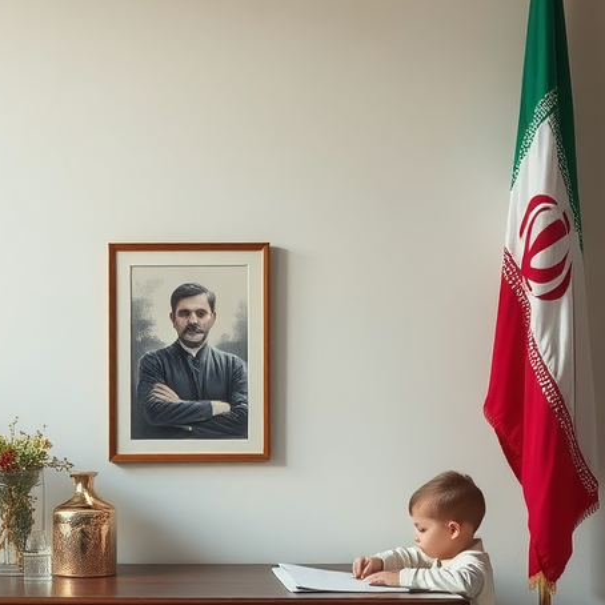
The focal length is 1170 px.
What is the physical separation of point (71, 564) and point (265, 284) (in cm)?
89

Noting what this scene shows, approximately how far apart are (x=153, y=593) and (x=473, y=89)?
160 centimetres

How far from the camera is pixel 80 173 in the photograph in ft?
10.2

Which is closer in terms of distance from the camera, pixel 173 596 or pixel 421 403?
pixel 173 596

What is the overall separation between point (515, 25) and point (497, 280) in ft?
2.26

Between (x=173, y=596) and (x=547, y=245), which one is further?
(x=547, y=245)

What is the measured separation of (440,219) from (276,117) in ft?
1.69

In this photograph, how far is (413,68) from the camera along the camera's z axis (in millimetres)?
3204

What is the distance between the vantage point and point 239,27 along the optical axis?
125 inches

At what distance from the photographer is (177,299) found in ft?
10.1

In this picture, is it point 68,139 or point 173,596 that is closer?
point 173,596

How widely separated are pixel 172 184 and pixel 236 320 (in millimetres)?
401

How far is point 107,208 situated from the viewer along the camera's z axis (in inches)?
122

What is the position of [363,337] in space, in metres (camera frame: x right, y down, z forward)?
(0.16, 0.10, 3.14)

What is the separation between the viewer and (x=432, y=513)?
2796 mm

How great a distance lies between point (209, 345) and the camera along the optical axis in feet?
10.1

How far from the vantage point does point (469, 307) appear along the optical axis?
318 centimetres

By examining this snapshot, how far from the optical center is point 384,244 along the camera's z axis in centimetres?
316

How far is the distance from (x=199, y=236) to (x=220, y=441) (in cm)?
55

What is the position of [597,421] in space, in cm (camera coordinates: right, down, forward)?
(78, 32, 316)

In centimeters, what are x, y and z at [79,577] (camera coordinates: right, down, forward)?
(-53, 65, 270)
